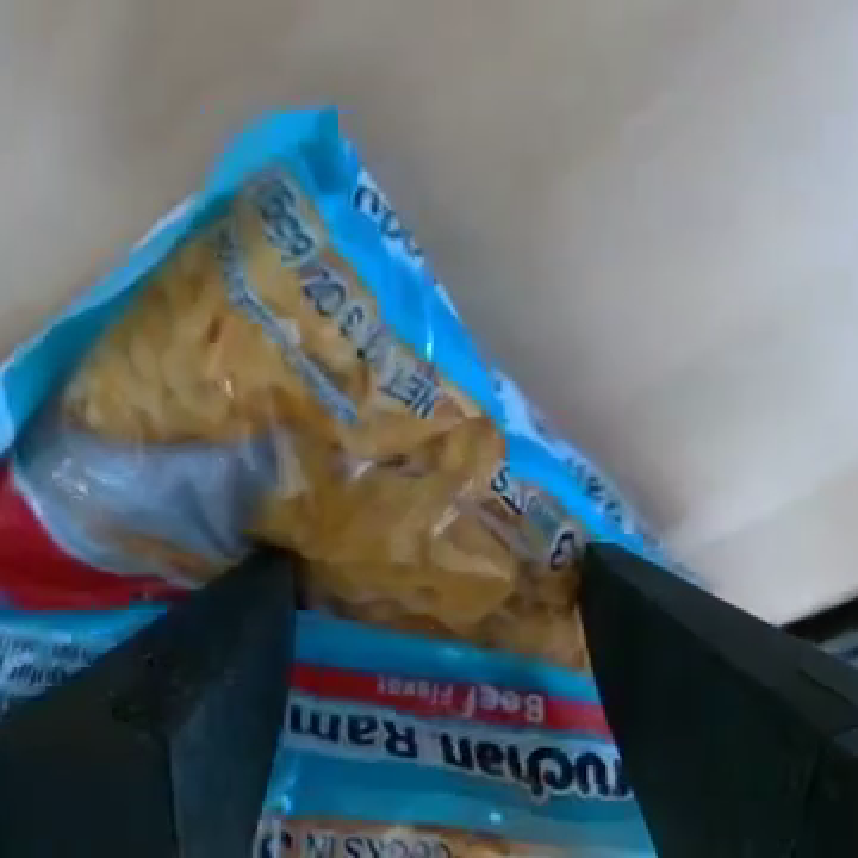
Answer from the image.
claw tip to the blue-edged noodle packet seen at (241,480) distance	3 cm
